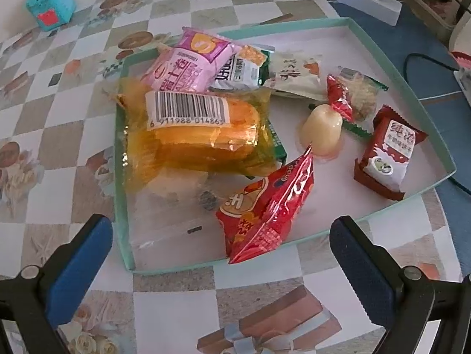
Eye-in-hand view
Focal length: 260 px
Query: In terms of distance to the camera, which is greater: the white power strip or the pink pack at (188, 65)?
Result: the white power strip
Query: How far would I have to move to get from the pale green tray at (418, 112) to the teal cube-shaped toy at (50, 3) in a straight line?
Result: 58.5 centimeters
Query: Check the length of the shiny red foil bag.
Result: 5.8 centimeters
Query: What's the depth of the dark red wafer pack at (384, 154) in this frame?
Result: 18.6 centimeters
